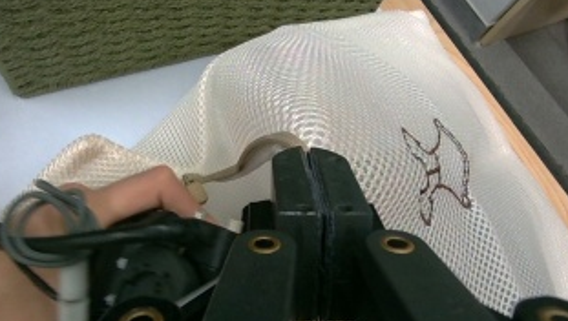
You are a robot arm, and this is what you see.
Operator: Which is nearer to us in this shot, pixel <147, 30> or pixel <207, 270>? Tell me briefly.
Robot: Pixel <207, 270>, it seems.
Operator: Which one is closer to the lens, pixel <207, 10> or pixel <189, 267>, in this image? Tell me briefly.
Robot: Pixel <189, 267>, I think.
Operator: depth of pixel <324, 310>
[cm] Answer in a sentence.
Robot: I'd say 8.6 cm.
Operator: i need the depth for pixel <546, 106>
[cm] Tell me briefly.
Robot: 141.6 cm from the camera.
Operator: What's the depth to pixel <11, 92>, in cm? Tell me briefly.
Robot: Maybe 31.2 cm.
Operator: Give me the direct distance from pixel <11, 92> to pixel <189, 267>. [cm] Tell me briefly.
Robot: 26.2 cm
